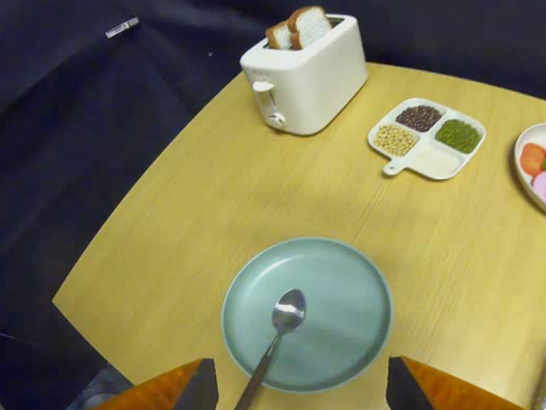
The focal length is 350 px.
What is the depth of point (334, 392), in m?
0.355
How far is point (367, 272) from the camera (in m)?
0.410
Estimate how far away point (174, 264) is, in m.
0.499
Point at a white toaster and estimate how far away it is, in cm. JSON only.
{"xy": [307, 78], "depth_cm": 47.6}
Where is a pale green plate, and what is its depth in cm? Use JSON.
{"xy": [349, 293], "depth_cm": 41.0}
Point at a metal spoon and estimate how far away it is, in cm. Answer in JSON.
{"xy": [273, 347], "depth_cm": 38.2}
